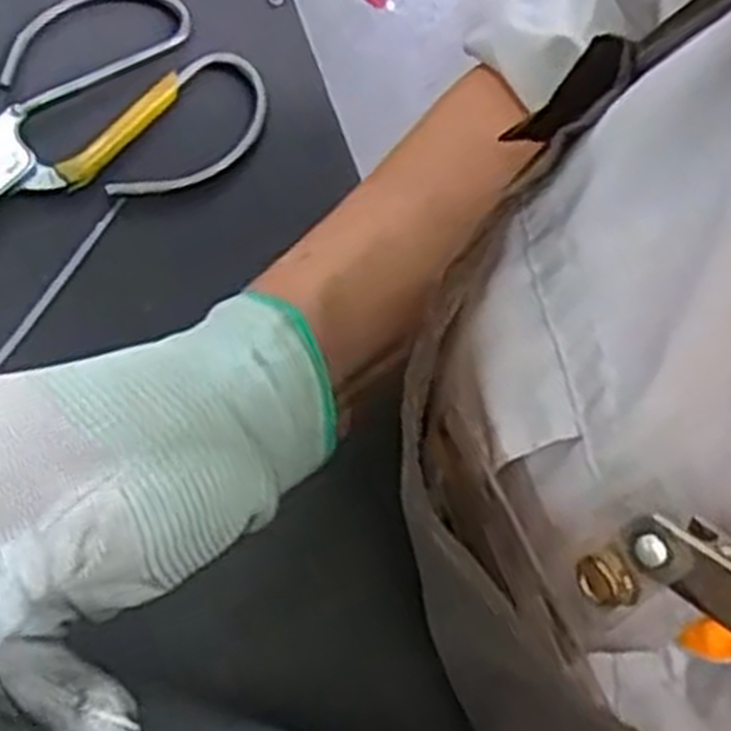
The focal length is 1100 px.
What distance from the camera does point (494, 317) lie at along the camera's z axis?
0.798 ft

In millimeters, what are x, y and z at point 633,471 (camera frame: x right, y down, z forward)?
(51, 20, 223)

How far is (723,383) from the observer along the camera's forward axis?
0.21 meters

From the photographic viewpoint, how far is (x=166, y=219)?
432 mm

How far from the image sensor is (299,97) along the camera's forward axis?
0.47m

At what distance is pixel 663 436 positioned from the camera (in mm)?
218

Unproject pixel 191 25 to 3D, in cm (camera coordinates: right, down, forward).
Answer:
(-7.8, -15.2, 47.2)

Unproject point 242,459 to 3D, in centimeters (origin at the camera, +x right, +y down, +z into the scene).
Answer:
(-3.1, 2.3, 27.1)

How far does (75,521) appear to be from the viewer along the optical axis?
239 millimetres

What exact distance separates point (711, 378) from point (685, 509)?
27mm

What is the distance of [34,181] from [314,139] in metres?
0.12

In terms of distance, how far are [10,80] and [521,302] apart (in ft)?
0.94

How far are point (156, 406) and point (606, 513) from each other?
0.10 meters

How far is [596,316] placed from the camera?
23.0cm

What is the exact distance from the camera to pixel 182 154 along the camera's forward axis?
0.44 meters

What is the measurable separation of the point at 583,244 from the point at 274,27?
0.965ft

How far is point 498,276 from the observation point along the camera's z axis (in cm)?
24.4

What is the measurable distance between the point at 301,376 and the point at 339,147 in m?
0.20
